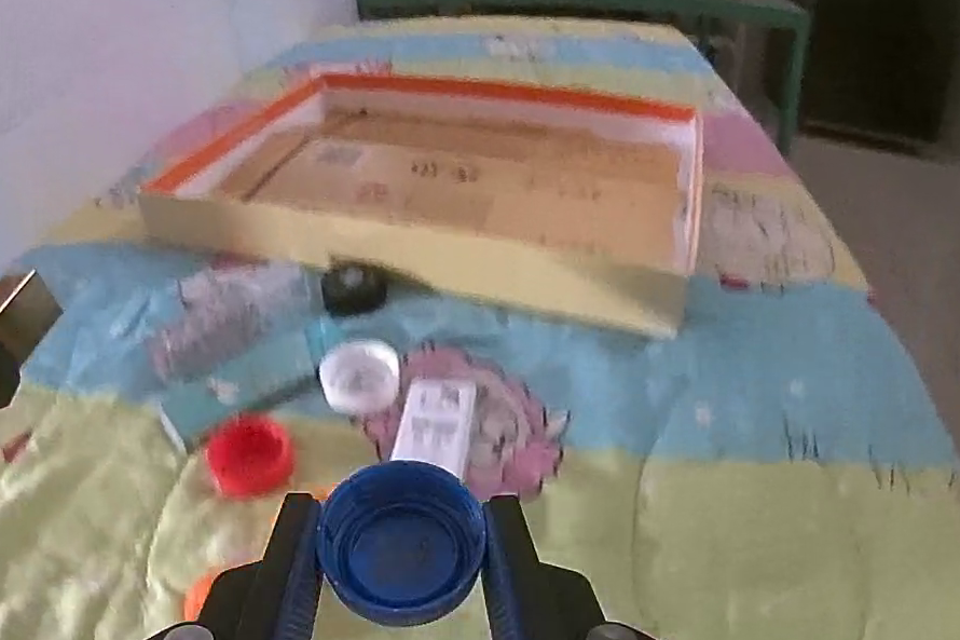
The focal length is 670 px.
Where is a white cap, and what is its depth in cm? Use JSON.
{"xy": [360, 377], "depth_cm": 26.5}
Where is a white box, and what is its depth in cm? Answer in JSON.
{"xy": [438, 429], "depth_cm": 23.0}
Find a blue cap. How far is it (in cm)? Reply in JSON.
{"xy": [403, 544], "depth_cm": 11.5}
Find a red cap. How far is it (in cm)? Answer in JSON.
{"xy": [252, 455], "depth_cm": 23.5}
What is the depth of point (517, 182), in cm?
38.4
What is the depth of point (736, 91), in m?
2.048
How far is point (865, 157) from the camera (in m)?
1.691
